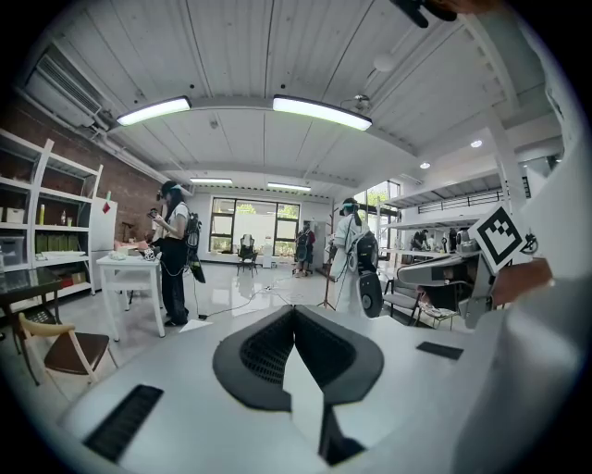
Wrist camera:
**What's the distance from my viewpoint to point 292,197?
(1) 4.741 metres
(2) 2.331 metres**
1

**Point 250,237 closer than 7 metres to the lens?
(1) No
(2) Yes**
2

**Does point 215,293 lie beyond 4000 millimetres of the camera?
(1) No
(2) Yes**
1

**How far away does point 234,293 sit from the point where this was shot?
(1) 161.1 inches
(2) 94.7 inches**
2

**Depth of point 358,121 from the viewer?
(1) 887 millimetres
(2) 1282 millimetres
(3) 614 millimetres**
2

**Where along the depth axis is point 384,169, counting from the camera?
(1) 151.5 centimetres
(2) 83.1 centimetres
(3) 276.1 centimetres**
3

